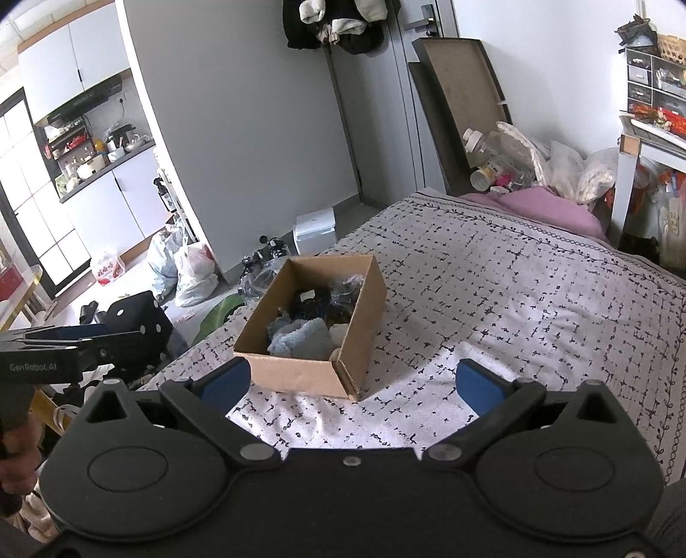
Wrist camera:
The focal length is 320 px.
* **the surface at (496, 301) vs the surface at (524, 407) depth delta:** 40 cm
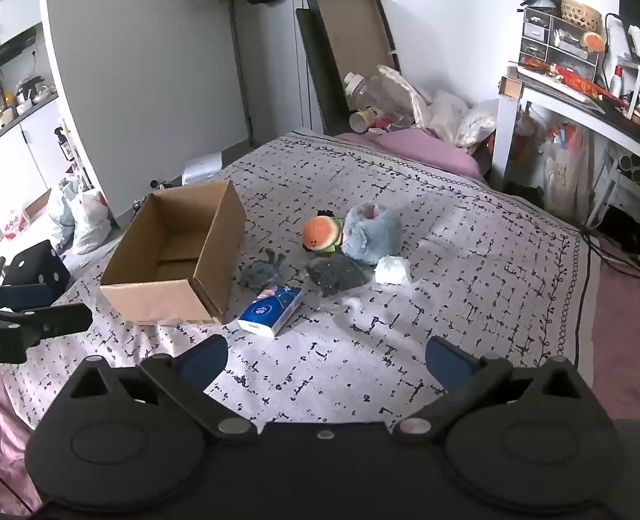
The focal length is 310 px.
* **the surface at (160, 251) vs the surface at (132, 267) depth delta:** 8 cm
